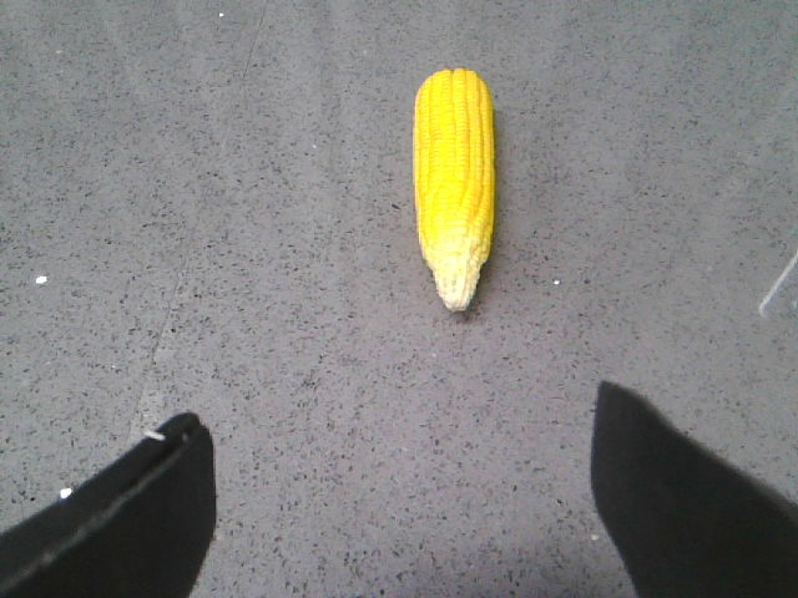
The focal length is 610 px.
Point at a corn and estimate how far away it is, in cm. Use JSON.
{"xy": [456, 173], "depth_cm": 34.5}
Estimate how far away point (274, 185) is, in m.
0.40
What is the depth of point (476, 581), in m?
0.26
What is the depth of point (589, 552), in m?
0.27
